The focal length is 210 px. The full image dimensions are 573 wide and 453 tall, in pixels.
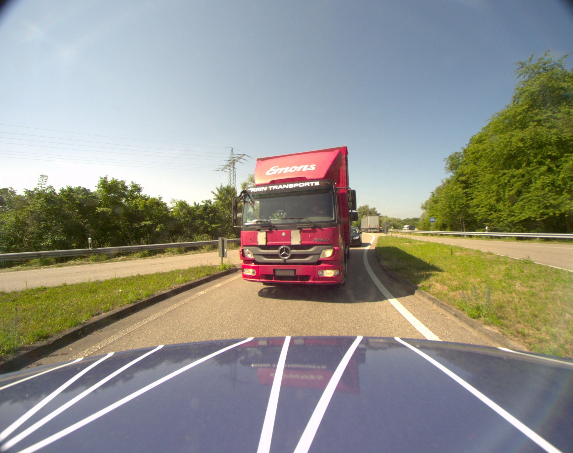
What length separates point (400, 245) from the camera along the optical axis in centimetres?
1437

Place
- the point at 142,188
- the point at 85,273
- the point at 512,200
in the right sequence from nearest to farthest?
1. the point at 85,273
2. the point at 142,188
3. the point at 512,200

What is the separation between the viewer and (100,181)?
51.1 ft

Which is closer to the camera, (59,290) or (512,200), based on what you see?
(59,290)

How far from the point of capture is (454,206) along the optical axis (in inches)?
1197

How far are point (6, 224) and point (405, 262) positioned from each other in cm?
2440

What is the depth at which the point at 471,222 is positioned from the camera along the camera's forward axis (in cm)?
3209

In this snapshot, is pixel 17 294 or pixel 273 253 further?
pixel 17 294

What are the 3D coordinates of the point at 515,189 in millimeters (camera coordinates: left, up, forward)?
(-24241, 3921, 22278)

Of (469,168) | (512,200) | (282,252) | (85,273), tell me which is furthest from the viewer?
(469,168)

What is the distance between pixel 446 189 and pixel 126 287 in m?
45.2

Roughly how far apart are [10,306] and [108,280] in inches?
112

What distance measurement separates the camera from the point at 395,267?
742 centimetres

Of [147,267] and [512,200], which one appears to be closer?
[147,267]

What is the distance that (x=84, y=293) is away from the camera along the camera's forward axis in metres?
5.71

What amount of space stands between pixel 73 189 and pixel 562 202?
41.1 m

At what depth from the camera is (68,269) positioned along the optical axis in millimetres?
10045

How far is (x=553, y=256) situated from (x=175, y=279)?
606 inches

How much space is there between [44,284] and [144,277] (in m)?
3.03

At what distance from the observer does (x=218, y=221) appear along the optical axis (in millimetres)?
25071

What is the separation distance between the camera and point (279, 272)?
177 inches

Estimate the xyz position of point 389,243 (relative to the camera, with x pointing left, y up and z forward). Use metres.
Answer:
(-7.98, -1.31, 16.35)

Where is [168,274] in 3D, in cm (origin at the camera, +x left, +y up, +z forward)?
(458, -188, 827)
